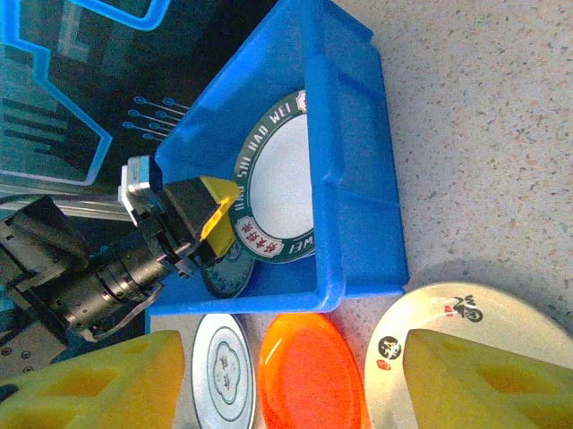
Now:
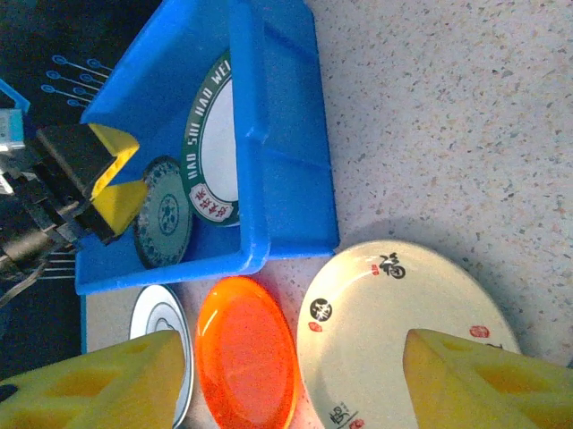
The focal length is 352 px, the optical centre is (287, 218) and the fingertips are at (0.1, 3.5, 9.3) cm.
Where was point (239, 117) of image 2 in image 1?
[315, 161]
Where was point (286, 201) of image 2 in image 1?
[359, 241]
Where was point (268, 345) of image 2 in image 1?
[333, 378]
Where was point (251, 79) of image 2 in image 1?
[327, 125]
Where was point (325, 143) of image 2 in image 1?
[393, 180]
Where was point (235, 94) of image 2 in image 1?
[311, 139]
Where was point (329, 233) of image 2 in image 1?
[398, 271]
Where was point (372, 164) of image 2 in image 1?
[444, 202]
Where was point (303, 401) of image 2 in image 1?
out of view
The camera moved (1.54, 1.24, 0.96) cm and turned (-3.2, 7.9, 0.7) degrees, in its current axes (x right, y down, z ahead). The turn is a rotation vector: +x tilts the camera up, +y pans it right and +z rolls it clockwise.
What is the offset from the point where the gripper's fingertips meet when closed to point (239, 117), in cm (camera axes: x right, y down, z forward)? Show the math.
In image 1: (315, 161)
Lens distortion: small
Without the rotation = (315, 161) rotated by (3.2, -7.9, -0.7) degrees = (266, 141)
Shift in x = 266 - 239 = 27 px
Pixels from centre = 266 - 287 = -21 px
Depth = (focal length * move right - pixels from centre * move ahead) / shift = (352 * 1.54 - (-21) * 0.96) / 27 = (542.08 - (-20.16)) / 27 = 562.24 / 27 = 20.8 cm
Right of the camera = (x - centre x) * depth / focal length = (239 - 287) * 20.8 / 352 = -2.8 cm
Down from the camera = (y - centre y) * depth / focal length = (117 - 218) * 20.8 / 352 = -6.0 cm
Offset = (right, down, depth) - fingertips = (-2.8, -6.0, 20.8) - (0.1, 3.5, 9.3) = (-2.9, -9.5, 11.5) cm
Would closing now pinch that exact spot? no
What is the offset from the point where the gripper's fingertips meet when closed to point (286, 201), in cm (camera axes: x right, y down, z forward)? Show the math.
In image 1: (359, 241)
Lens distortion: small
Without the rotation = (359, 241) rotated by (3.2, -7.9, -0.7) degrees = (310, 220)
Shift in x = 310 - 286 = 24 px
Pixels from centre = 310 - 287 = 23 px
Depth = (focal length * move right - pixels from centre * move ahead) / shift = (352 * 1.54 - 23 * 0.96) / 24 = (542.08 - 22.08) / 24 = 520 / 24 = 21.7 cm
Right of the camera = (x - centre x) * depth / focal length = (286 - 287) * 21.7 / 352 = -0.1 cm
Down from the camera = (y - centre y) * depth / focal length = (201 - 218) * 21.7 / 352 = -1.0 cm
Offset = (right, down, depth) - fingertips = (-0.1, -1.0, 21.7) - (0.1, 3.5, 9.3) = (-0.2, -4.5, 12.4) cm
Would closing now pinch that exact spot? no
